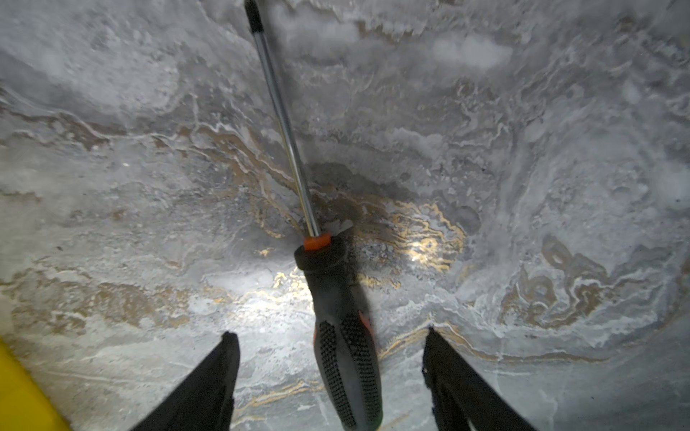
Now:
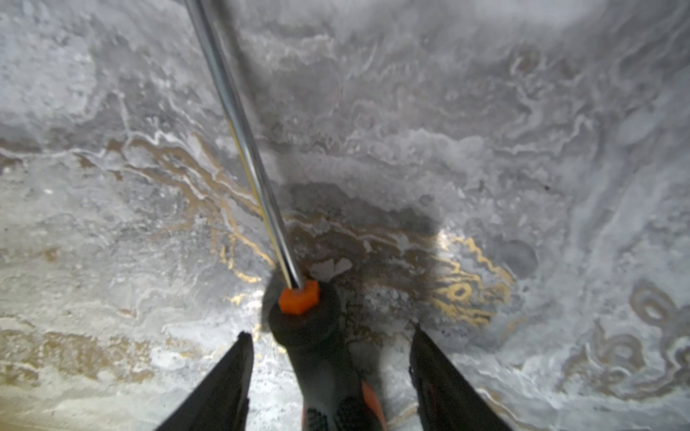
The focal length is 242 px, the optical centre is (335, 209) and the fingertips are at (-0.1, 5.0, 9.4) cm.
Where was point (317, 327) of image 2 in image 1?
[330, 257]
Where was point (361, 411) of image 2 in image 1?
[358, 324]
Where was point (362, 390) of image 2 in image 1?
[359, 315]
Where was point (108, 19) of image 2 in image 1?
[194, 46]
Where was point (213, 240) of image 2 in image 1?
[251, 205]
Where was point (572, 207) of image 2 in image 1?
[499, 183]
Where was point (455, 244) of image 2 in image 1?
[424, 209]
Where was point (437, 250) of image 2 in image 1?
[412, 213]
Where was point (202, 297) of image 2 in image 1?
[237, 251]
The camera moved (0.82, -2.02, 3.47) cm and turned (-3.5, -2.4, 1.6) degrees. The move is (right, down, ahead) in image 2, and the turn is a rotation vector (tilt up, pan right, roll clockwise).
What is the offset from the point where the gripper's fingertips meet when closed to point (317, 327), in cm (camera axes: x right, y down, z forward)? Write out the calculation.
In image 1: (330, 257)
Lens distortion: small
Corrected for the turn = (330, 257) rotated by (3.5, 2.4, -1.6) degrees = (341, 242)
Disparity in y = 242 - 327 = -85 px
Pixels from centre = 242 - 209 = 33 px
Depth = (focal length · move down - pixels from centre · move ahead) / disparity = (242 · (-2.02) - 33 · 3.47) / (-85) = (-488.84 - 114.51) / (-85) = -603.35 / (-85) = 7.1 cm
Right of the camera ≈ -0.5 cm
Down from the camera ≈ 3.3 cm
Offset = (right, down, depth) - fingertips = (-0.5, 3.3, 7.1) - (-0.1, 5.0, 9.4) = (-0.4, -1.7, -2.3) cm
If I closed now, would that point be between the fingertips? no
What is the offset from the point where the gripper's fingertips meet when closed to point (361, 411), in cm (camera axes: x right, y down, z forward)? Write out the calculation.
In image 1: (358, 324)
Lens distortion: small
Corrected for the turn = (358, 324) rotated by (3.5, 2.4, -1.6) degrees = (370, 306)
Disparity in y = 306 - 411 = -105 px
Pixels from centre = 306 - 209 = 97 px
Depth = (focal length · move down - pixels from centre · move ahead) / disparity = (242 · (-2.02) - 97 · 3.47) / (-105) = (-488.84 - 336.59) / (-105) = -825.43 / (-105) = 7.9 cm
Right of the camera ≈ 0.9 cm
Down from the camera ≈ 6.2 cm
Offset = (right, down, depth) - fingertips = (0.9, 6.2, 7.9) - (-0.1, 5.0, 9.4) = (1.0, 1.2, -1.5) cm
If I closed now, would that point be between the fingertips? yes
